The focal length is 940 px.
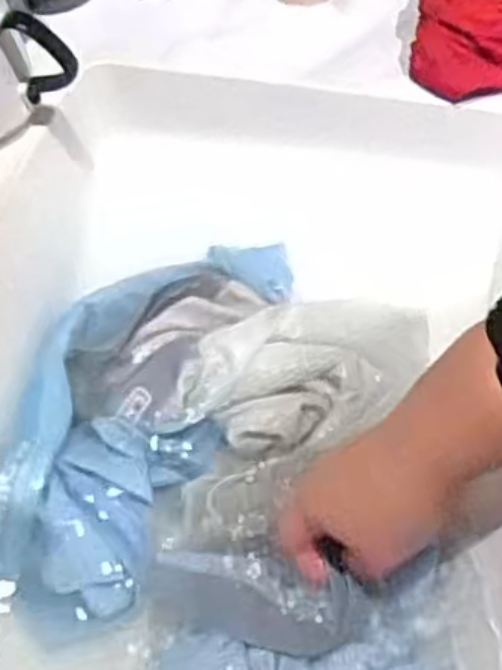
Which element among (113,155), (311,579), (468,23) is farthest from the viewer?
(113,155)

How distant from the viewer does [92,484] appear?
1.930ft

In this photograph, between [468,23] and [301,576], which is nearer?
[301,576]

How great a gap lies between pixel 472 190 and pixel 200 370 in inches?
9.63

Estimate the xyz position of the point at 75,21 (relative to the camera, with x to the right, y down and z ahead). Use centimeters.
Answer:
(-12.9, -23.1, 68.3)

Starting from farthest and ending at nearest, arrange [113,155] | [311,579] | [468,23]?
1. [113,155]
2. [468,23]
3. [311,579]

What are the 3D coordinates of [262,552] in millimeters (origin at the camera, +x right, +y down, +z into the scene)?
(7, 120, 547)

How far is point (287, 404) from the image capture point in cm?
59.5

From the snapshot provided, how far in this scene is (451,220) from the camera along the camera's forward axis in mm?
701

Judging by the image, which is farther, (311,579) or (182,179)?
(182,179)

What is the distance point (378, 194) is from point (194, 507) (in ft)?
0.92

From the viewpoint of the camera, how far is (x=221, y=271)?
64.1 cm

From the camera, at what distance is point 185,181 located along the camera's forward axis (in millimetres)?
713

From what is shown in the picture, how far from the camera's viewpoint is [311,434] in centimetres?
58.8

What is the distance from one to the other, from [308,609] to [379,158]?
329mm

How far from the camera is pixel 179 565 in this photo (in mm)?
559

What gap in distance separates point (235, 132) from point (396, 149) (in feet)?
0.39

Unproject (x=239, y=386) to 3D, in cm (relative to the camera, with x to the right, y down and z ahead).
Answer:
(-0.7, 3.2, 60.2)

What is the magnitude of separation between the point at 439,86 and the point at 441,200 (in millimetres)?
103

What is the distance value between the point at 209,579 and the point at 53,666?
9.4 cm

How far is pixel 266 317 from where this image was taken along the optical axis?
2.036ft

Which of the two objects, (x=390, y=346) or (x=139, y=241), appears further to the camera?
(x=139, y=241)

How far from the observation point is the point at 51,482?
23.13 inches
